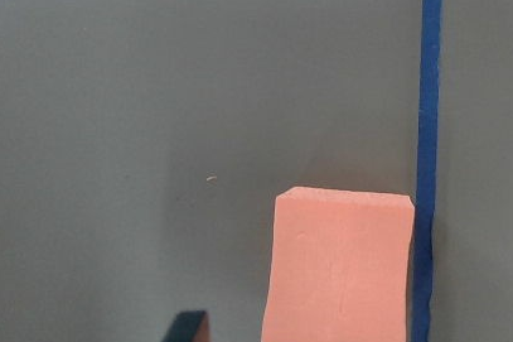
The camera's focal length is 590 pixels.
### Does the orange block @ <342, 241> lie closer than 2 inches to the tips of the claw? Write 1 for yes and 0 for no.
0

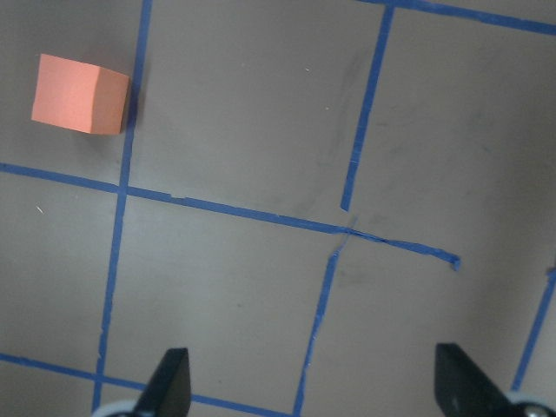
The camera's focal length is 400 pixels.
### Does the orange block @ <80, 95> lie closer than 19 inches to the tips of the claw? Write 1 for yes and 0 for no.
1

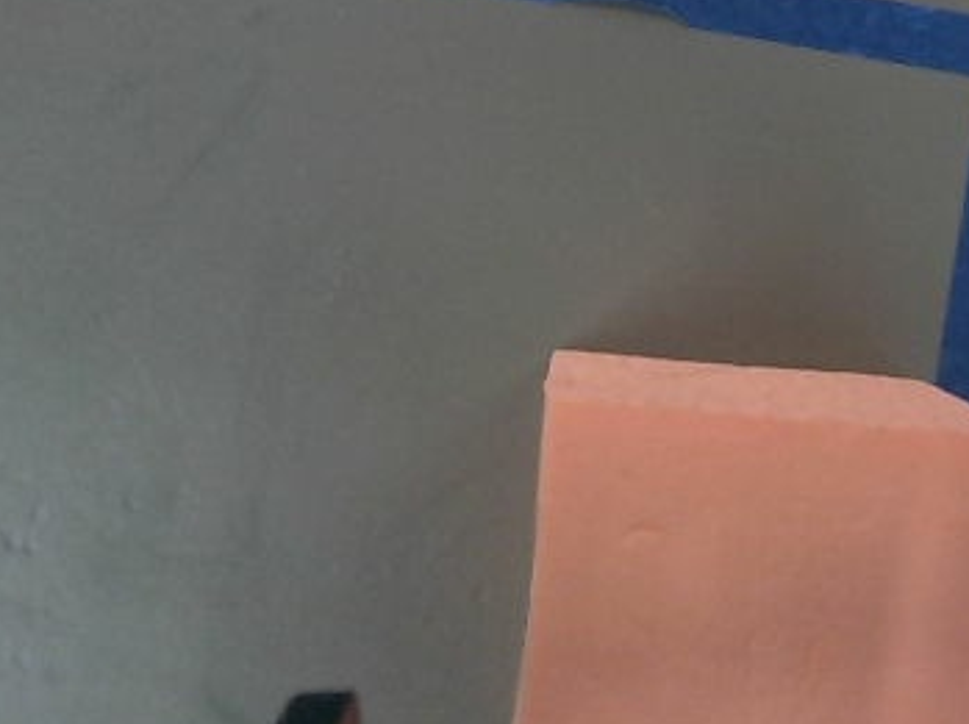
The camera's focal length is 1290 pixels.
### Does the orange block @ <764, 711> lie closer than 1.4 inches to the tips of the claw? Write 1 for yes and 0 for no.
1

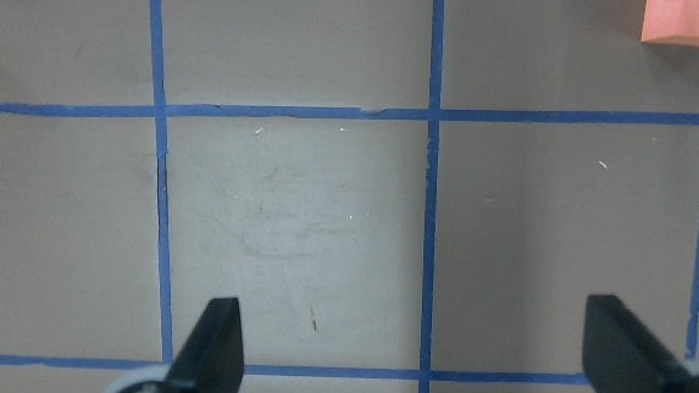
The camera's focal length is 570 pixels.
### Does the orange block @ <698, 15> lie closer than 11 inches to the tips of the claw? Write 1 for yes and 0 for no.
0

